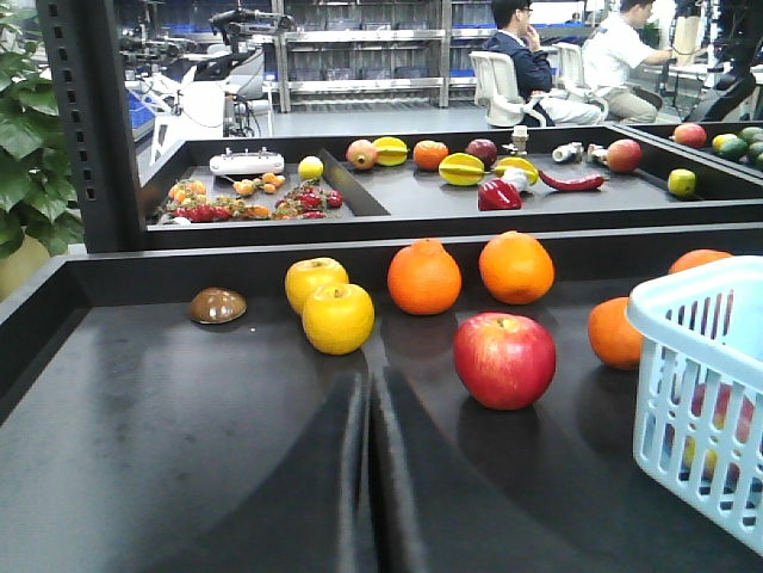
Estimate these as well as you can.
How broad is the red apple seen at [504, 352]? Approximately 3.7 inches.
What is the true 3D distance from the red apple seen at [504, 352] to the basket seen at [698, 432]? Approximately 6.6 inches.
